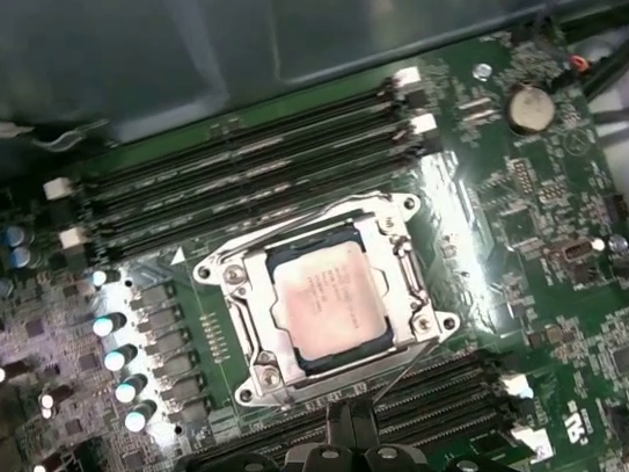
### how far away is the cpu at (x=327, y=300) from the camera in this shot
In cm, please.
About 19 cm

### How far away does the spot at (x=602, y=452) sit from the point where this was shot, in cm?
About 21 cm

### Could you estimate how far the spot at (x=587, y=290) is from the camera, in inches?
About 8 in

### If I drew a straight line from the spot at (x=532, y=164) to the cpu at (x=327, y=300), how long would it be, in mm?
About 114 mm

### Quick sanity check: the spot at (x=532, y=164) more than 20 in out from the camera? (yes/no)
No

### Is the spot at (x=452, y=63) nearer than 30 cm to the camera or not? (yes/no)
Yes

